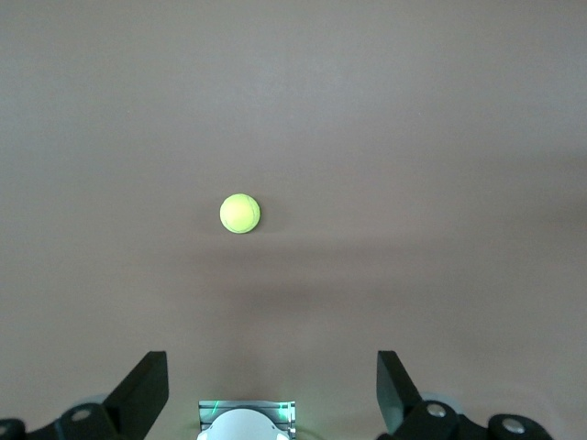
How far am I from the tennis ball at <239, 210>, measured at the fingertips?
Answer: Approximately 43.5 cm.
